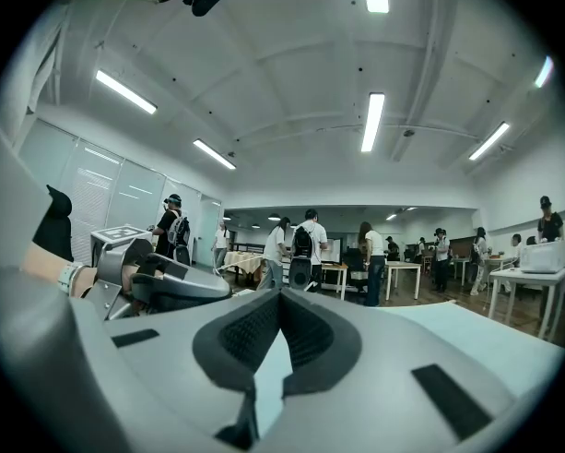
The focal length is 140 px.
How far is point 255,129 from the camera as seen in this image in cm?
297.7

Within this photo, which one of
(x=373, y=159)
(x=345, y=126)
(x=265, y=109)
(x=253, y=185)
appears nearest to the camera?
(x=345, y=126)

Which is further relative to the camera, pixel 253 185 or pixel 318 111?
pixel 253 185

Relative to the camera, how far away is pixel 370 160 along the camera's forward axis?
3.070m

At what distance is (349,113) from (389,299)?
3828mm

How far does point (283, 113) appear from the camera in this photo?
2.514 m

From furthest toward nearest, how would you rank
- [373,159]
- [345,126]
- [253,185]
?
[253,185] > [373,159] > [345,126]

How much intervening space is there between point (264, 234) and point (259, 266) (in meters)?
2.263

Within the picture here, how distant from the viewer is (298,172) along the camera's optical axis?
149.30 inches

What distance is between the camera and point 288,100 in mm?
2194

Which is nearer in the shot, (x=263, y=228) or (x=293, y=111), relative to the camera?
(x=293, y=111)

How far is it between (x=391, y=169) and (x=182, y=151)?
5.587 m

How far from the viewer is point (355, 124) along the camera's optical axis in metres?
2.447

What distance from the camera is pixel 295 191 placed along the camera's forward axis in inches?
148.32

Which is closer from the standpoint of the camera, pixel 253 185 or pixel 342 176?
pixel 342 176

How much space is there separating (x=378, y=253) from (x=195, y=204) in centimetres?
467.6

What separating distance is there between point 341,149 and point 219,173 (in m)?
3.912

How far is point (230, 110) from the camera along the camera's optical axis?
2.423m

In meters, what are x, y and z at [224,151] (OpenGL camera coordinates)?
(-1.731, 2.226, -3.662)

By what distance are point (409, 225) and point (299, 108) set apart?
5787 mm

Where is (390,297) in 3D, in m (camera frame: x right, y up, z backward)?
(2.196, -1.460, -2.272)

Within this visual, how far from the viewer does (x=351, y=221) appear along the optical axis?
17.996ft

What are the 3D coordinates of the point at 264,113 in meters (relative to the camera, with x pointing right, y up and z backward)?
(-0.400, 2.484, -2.548)
